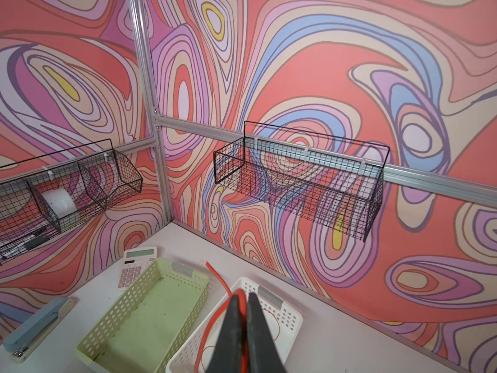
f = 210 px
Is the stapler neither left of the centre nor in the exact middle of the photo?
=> No.
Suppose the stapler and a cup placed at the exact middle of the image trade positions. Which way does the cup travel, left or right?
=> Left.
